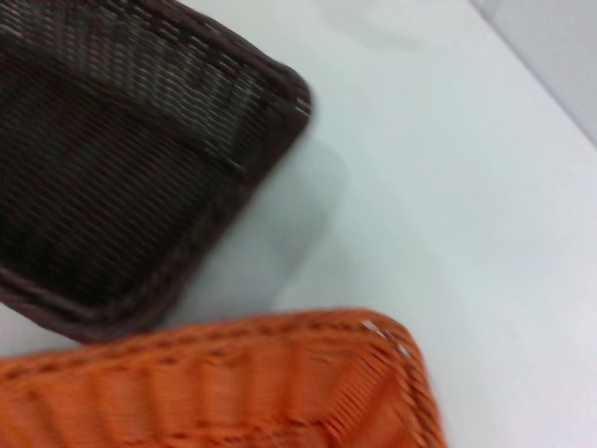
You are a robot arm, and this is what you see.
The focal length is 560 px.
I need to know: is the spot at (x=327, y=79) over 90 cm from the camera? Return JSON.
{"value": false}

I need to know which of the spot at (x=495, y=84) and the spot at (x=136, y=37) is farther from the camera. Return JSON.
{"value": "spot at (x=495, y=84)"}

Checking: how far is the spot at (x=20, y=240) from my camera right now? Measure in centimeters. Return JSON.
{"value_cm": 36.7}

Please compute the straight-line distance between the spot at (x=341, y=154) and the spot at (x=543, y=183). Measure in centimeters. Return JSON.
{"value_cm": 15.3}

